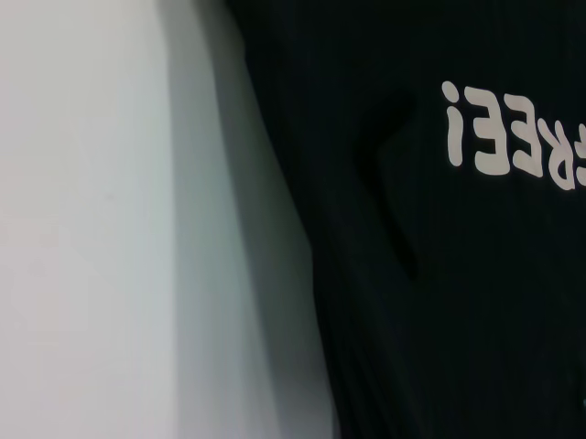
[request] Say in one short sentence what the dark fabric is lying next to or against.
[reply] The dark fabric is against a plain, pale surface.
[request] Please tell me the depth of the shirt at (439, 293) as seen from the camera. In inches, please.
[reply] 10.7 inches
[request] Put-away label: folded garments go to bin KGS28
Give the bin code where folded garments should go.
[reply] KGS28
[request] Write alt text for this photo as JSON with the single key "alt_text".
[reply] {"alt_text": "Close-up of black fabric with white printed letters, partly cut off at the right, against a pale surface."}
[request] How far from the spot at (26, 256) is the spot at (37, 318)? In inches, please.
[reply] 0.8 inches
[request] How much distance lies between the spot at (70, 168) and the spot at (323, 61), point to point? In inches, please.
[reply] 4.9 inches
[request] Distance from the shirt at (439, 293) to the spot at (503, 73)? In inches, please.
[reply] 6.5 inches
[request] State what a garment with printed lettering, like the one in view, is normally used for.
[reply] Wearing as clothing
